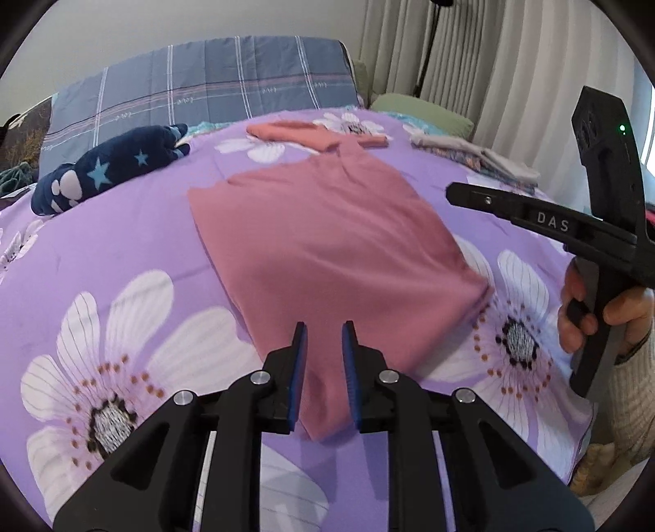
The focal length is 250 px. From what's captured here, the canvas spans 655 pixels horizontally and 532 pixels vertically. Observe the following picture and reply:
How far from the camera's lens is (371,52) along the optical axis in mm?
1151

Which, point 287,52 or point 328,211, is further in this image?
point 287,52

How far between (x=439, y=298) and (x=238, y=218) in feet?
0.606

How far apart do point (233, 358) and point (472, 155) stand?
19.30 inches

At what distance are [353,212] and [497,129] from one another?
1121 millimetres

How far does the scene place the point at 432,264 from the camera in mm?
209

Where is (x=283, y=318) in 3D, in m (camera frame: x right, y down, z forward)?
(-0.027, 0.034, 0.158)

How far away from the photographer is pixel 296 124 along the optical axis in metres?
0.566

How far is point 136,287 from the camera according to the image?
0.171 meters

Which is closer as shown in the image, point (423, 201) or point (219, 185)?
point (423, 201)

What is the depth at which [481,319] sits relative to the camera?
0.184 meters

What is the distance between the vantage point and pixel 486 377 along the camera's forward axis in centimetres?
14.6

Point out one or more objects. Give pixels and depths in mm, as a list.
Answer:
- pink garment (327, 254): 199 mm
- blue plaid pillow (204, 86): 724 mm
- purple flowered bedspread (135, 229): 218 mm
- folded orange-pink garment (315, 137): 414 mm

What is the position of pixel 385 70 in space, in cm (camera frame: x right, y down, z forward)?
(36.1, -117.5, 115.0)

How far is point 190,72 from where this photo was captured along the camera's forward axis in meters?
0.677

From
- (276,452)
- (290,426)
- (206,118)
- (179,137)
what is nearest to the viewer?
(290,426)

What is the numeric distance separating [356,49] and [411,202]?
1635mm

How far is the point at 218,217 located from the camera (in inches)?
8.71
